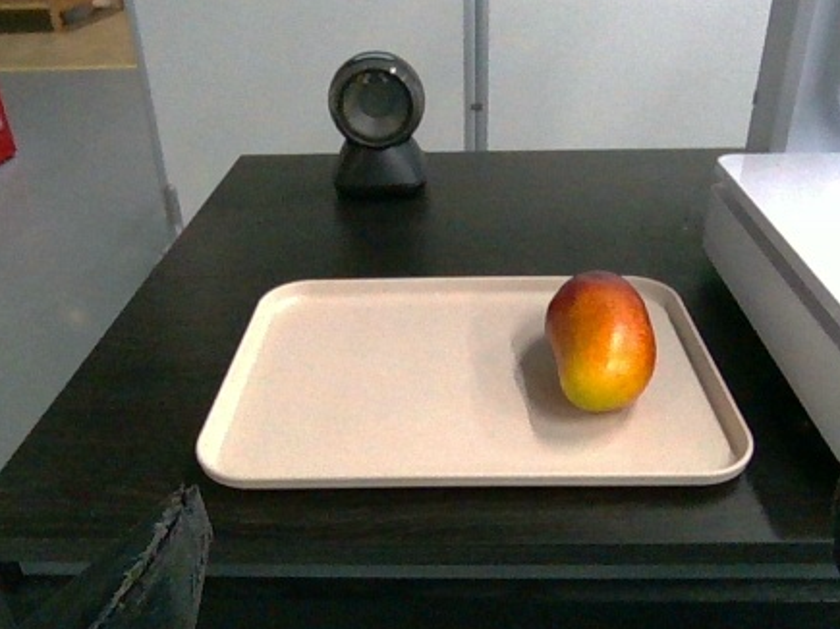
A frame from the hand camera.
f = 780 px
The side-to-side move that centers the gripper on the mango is 79 millimetres to the right.
